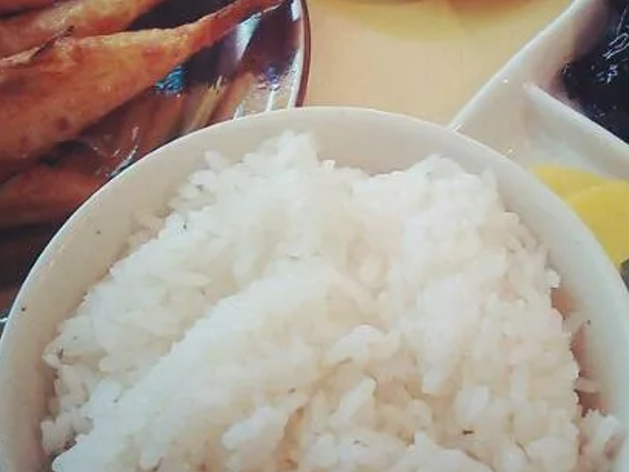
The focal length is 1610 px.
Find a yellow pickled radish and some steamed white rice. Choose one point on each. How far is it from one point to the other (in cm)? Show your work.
Yellow pickled radish: at (615, 209), depth ≈ 42.7 cm
Steamed white rice: at (325, 368), depth ≈ 34.4 cm
Gap across the image ≈ 8.0 cm
Depth gap = 42.7 - 34.4 = 8.3 cm
Total distance = sqrt(gap across the image^2 + depth gap^2) = sqrt(8.0^2 + 8.3^2) = 11.5 cm
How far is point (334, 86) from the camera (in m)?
0.487
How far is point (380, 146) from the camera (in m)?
0.387
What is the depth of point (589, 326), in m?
0.359
